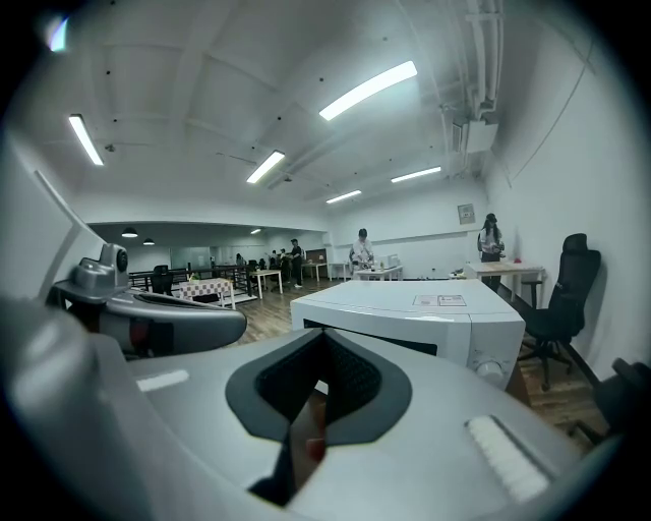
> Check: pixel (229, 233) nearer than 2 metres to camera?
No
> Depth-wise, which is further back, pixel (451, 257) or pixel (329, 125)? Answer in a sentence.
From the camera's viewpoint, the farther of pixel (451, 257) and pixel (329, 125) is pixel (451, 257).
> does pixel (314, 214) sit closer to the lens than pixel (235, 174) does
No
